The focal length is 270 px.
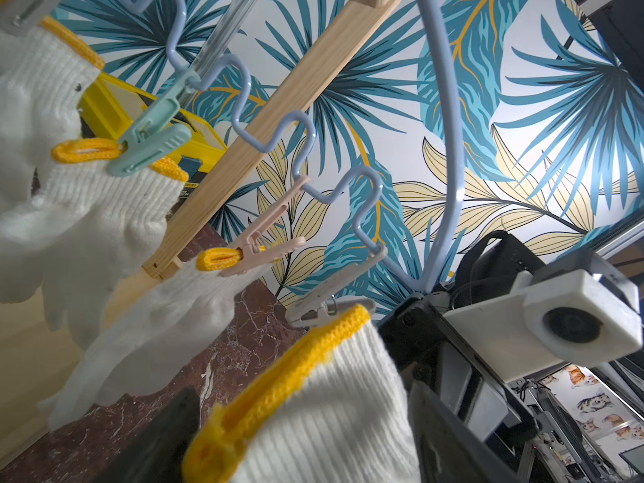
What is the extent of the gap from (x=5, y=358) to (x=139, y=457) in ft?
1.229

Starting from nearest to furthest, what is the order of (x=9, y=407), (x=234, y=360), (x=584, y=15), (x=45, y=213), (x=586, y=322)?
(x=586, y=322) < (x=45, y=213) < (x=9, y=407) < (x=234, y=360) < (x=584, y=15)

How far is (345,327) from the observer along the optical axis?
0.316 feet

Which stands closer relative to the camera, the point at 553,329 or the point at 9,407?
the point at 553,329

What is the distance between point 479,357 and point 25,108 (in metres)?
0.320

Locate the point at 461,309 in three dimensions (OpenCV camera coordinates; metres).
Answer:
(0.095, 0.044, 0.193)

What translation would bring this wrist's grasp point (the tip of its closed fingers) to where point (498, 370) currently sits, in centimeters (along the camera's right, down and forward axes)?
(12.2, 3.0, 9.2)

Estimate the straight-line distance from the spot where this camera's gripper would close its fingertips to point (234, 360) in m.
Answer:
0.496

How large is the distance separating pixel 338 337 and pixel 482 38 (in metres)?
0.789

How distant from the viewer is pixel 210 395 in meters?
0.441

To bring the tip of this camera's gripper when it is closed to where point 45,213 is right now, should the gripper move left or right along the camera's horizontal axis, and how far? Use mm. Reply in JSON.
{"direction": "left", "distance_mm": 175}

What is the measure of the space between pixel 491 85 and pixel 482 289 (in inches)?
24.39

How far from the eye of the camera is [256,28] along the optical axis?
69.0 centimetres

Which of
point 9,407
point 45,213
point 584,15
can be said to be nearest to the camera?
point 45,213

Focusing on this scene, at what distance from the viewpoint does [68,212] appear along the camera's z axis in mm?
170

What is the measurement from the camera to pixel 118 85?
1.562 feet

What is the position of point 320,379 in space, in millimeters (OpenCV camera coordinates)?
(-1, 41, 87)

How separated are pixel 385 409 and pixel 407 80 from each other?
2.440ft

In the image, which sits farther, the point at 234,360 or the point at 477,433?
the point at 234,360

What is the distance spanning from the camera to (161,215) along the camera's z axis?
0.647 feet

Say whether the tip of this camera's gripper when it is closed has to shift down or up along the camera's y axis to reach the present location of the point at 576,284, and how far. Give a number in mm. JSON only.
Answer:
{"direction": "up", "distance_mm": 32}

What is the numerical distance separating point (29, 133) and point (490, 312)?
1.004ft

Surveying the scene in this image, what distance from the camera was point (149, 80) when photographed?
0.631 metres

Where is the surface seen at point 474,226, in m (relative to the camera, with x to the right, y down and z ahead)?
(0.401, -0.037, 0.746)

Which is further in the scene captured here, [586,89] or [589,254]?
[586,89]

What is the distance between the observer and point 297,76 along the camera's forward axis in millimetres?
377

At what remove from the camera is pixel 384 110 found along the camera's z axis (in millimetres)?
700
